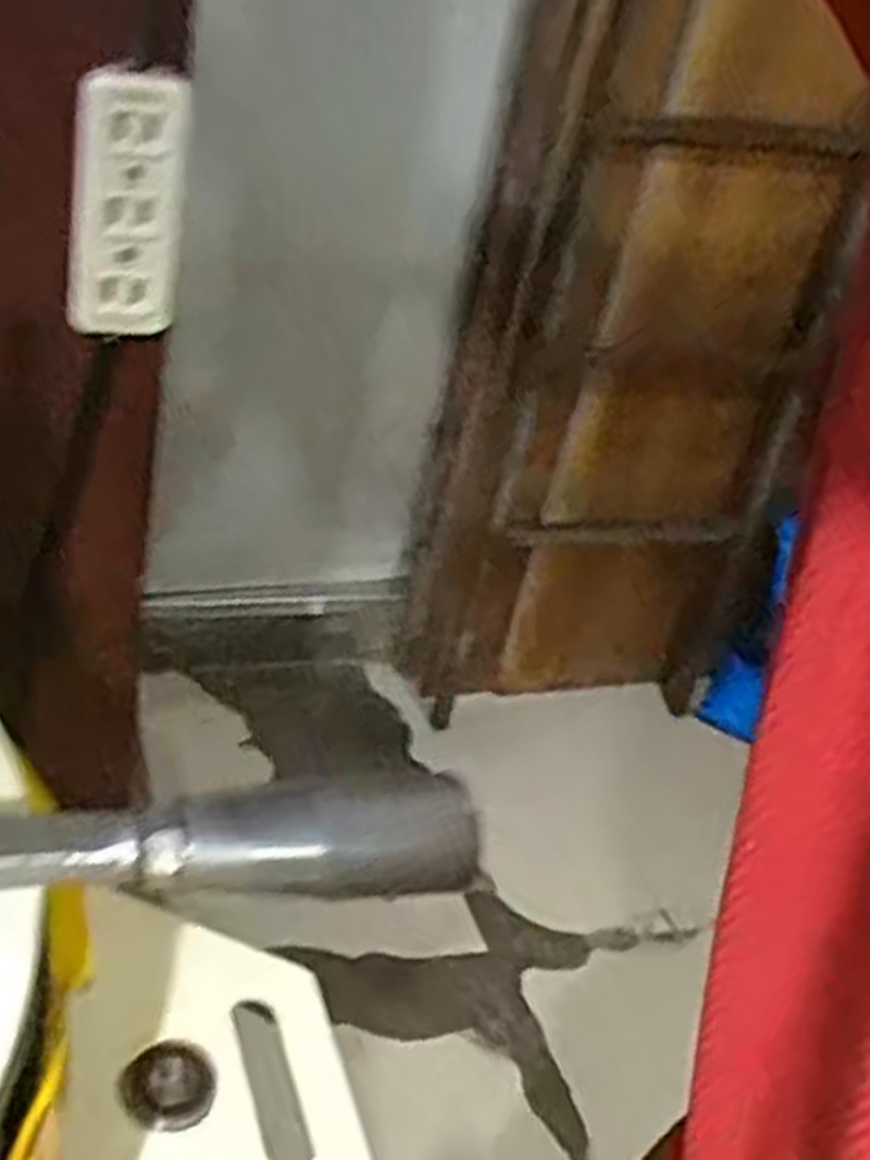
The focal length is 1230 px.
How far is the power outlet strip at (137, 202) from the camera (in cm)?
52.5
